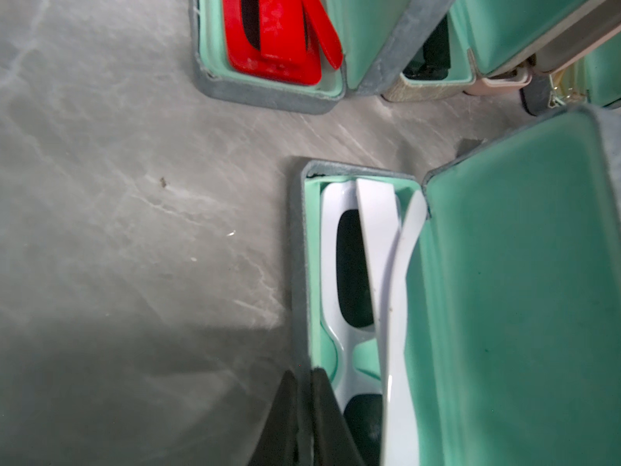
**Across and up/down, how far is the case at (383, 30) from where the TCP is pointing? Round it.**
2 centimetres right, 11 centimetres up.

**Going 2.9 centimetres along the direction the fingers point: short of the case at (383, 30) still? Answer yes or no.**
Yes.

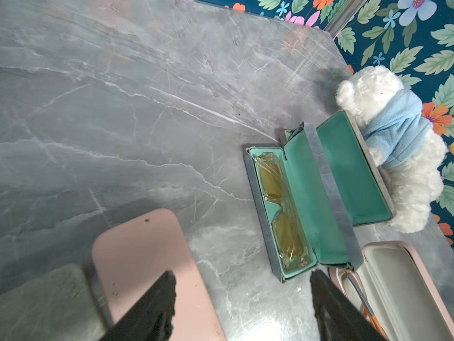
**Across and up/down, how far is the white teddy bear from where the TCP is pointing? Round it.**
22 centimetres right, 5 centimetres up.

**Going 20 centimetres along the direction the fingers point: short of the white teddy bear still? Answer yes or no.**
Yes.

